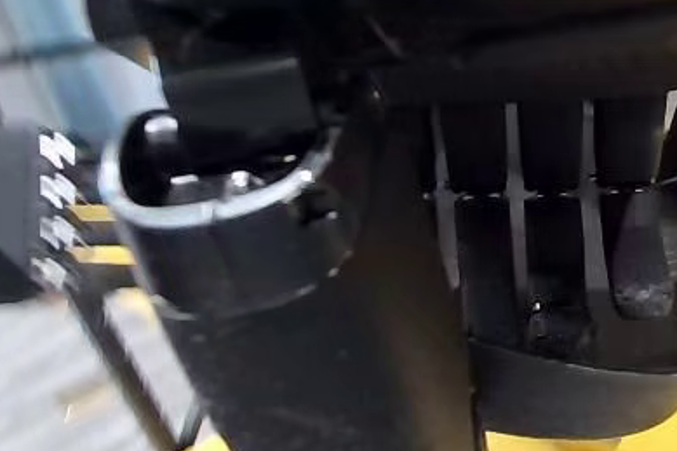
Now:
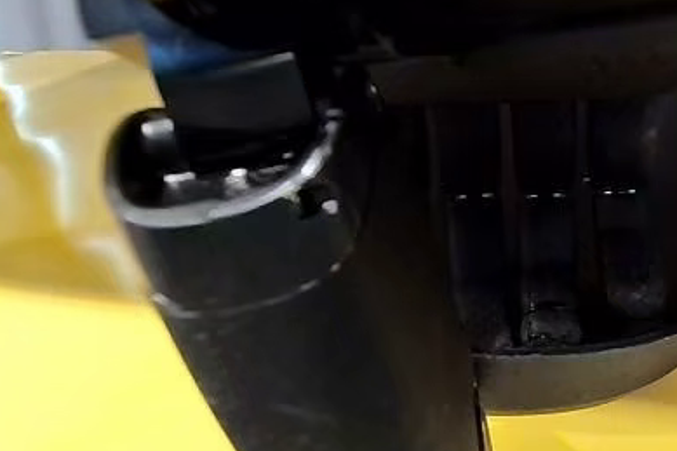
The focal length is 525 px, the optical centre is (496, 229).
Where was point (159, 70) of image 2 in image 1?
on the gripper
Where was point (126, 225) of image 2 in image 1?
on the gripper
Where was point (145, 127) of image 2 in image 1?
on the gripper
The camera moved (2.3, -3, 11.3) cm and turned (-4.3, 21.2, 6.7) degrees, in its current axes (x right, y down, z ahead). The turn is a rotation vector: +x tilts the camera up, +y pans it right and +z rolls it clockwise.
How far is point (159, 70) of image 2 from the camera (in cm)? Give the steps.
Same point in image 1: it moves with the camera, so can't triangulate
Depth by eye ≈ 4.8 cm
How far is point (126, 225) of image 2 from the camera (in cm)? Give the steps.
Same point in image 1: it moves with the camera, so can't triangulate
Depth by eye ≈ 4.4 cm
